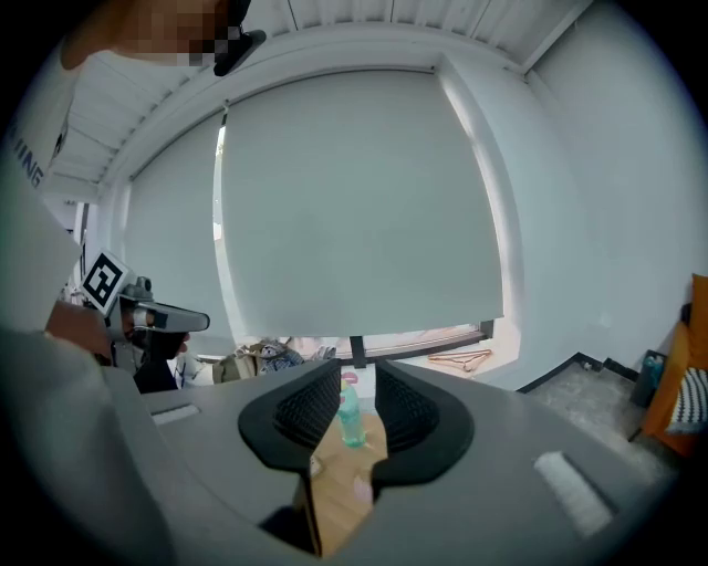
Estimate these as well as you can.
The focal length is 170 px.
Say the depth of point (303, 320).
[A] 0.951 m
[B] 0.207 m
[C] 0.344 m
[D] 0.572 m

A

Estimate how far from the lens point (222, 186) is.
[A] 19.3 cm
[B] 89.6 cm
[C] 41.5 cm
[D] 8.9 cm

B

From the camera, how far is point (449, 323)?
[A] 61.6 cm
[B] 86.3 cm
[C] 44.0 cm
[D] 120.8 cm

B

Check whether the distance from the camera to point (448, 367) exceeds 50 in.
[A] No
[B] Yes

A

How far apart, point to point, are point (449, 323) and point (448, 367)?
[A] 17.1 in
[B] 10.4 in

B

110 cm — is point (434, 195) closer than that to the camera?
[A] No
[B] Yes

B

